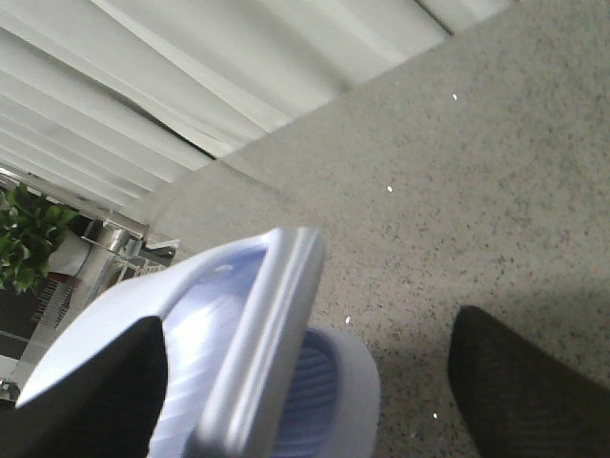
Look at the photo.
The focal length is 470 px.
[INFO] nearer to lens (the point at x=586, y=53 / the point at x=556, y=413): the point at x=556, y=413
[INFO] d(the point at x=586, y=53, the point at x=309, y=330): 31 centimeters
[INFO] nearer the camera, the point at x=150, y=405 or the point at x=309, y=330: the point at x=150, y=405
